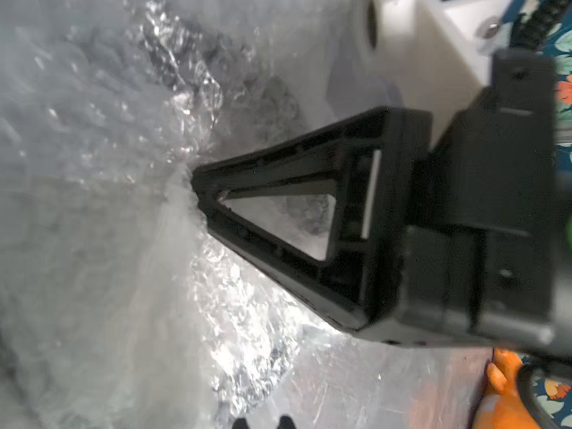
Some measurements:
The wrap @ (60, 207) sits 106 mm from the camera.
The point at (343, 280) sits 104 mm from the camera.
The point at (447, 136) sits 93 mm from the camera.
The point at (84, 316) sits 109 mm from the camera.
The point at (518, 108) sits 90 mm from the camera.
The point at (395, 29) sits 135 mm from the camera.
